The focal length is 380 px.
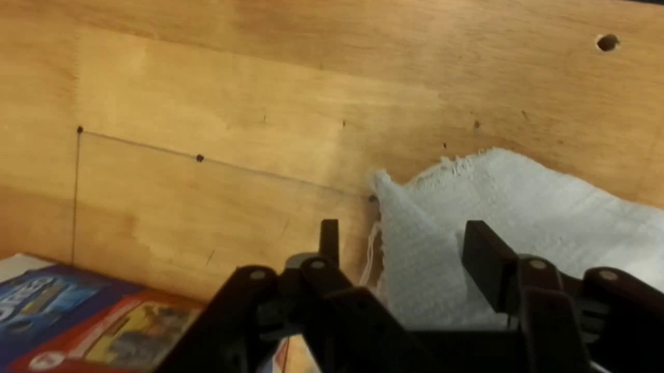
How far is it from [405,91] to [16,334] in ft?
0.87

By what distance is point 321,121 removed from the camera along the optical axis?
25.6cm

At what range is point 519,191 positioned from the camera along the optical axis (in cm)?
21.8

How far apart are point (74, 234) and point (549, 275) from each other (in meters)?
0.34

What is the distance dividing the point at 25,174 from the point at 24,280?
0.298 feet

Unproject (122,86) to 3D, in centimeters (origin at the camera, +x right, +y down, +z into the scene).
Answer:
(-15.7, -7.7, 28.3)

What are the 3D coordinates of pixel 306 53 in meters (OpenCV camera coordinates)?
(-0.018, -0.090, 0.252)

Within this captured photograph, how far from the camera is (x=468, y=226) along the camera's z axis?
0.16 m

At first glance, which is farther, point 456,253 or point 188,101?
point 188,101

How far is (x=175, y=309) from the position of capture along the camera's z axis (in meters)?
0.27

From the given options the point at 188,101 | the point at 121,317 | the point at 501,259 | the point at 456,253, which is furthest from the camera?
the point at 188,101

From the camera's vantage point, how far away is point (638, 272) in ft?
0.60

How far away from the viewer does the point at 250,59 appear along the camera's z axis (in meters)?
0.26

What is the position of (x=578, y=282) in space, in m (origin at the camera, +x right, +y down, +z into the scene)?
(0.078, 0.030, 0.122)

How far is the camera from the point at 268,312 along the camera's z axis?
0.361ft

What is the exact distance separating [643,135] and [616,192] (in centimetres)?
3.5

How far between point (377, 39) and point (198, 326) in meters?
0.20

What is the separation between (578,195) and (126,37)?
0.32 metres

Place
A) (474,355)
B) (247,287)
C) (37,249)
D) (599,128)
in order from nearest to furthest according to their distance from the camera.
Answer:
(474,355) < (247,287) < (599,128) < (37,249)

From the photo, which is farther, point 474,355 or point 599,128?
point 599,128

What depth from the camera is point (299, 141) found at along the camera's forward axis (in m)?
0.26

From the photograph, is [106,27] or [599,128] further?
[106,27]

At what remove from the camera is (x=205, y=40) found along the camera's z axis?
26.5 cm
